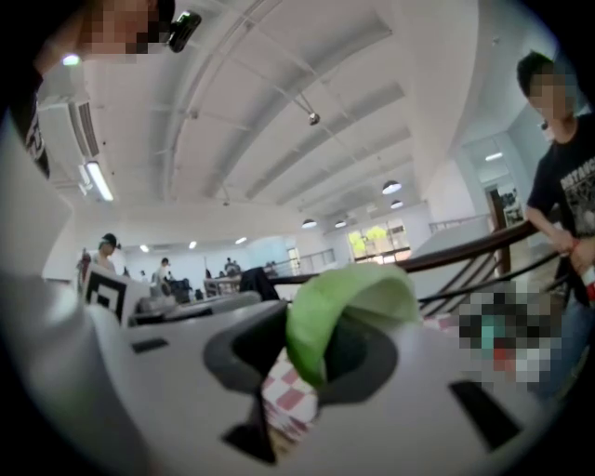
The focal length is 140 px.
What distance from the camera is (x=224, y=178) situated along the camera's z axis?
3.46 meters

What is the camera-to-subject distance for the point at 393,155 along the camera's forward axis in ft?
12.18

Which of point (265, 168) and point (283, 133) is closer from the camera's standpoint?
point (283, 133)

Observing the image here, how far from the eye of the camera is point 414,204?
493.2cm

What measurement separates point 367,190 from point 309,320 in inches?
258.65

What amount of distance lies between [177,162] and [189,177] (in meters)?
0.68

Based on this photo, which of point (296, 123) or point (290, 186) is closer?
point (296, 123)

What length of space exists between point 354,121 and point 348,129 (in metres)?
0.30

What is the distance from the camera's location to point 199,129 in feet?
6.29

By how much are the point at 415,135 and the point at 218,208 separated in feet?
20.79

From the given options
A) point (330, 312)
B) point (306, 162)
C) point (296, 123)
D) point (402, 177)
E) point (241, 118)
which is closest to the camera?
point (330, 312)

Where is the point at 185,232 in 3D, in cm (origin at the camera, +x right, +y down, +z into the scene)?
(-361.3, -8.1, 371.9)

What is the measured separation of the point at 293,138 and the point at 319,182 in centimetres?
206.7

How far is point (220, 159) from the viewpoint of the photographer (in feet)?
9.65

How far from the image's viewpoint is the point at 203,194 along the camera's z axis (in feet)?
13.26

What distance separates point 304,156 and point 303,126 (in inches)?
33.08

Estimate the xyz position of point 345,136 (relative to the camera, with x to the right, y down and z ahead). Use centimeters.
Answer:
(115.2, -250.4, 300.8)

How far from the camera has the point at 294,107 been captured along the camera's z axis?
2125 mm

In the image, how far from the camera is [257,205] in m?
5.28

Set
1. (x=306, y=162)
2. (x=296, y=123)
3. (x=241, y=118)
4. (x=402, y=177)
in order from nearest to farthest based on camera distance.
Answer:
(x=241, y=118) → (x=296, y=123) → (x=306, y=162) → (x=402, y=177)

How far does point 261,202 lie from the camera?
5.42m

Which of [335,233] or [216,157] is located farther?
[335,233]

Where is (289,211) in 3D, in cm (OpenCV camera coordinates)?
(-43.4, -103.6, 597.9)
